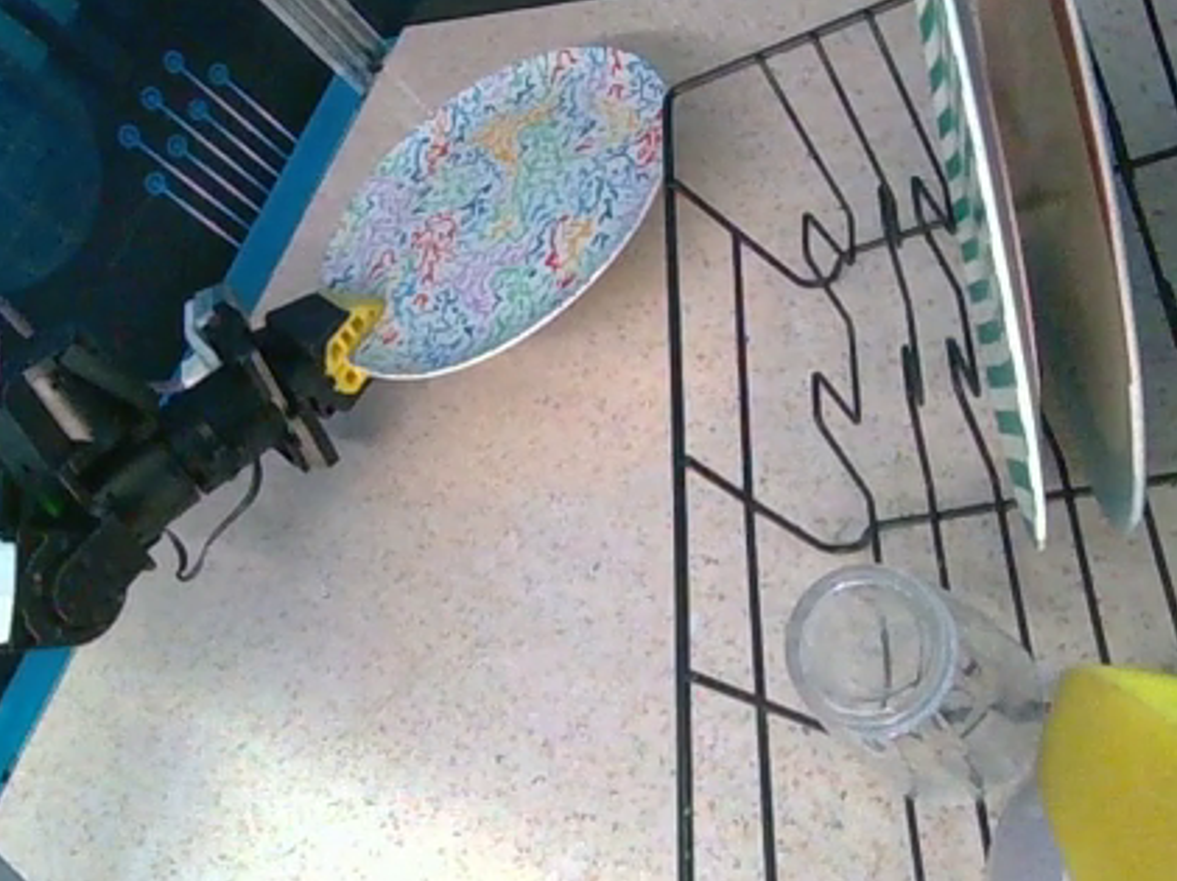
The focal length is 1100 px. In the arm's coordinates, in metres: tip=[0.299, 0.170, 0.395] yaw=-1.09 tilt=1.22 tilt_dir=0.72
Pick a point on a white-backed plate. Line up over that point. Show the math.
White-backed plate: pixel (1035, 51)
Going straight down, the gripper lands: below the image
Offset right in the image ≈ 0.077 m
Offset up in the image ≈ 0.223 m
Image right, in the arm's axes = (cos(yaw), sin(yaw)) = (cos(-1.09), sin(-1.09)) = (0.462, -0.887)
Image up, in the arm's axes = (-sin(yaw), cos(yaw)) = (0.887, 0.462)
Move = offset right × image right + offset up × image up = 0.077 × (0.462, -0.887) + 0.223 × (0.887, 0.462) = (0.233, 0.035) m
Target = tip + move = (0.299, 0.170) + (0.233, 0.035) = (0.532, 0.205) m
Distance to move = √(0.233² + 0.035²) = 0.236 m
Lined up before the move (within 0.02 m)? 0.236 ≥ 0.02, so no
